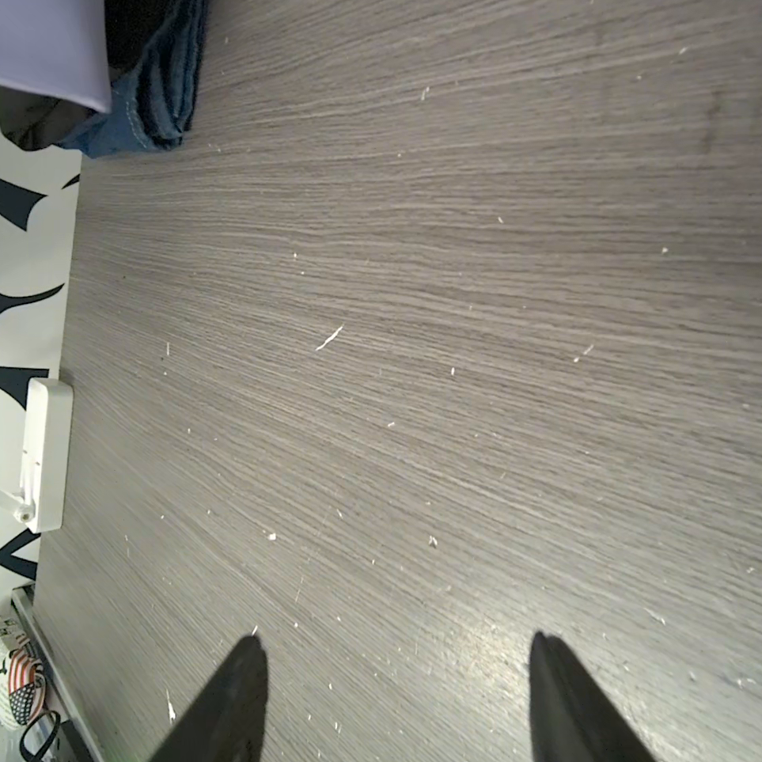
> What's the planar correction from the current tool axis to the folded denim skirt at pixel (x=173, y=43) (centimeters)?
Left 18.1 centimeters / up 10.6 centimeters.
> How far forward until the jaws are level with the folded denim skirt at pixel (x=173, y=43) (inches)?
15.6 inches.
